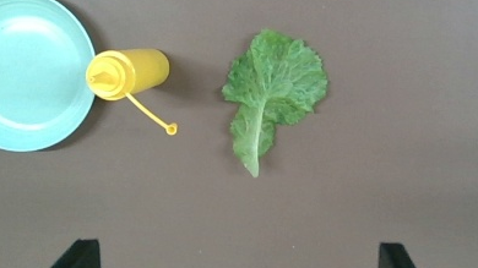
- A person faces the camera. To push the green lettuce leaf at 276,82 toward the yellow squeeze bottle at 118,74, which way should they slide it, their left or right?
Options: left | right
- right
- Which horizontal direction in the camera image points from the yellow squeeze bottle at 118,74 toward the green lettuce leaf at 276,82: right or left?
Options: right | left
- right
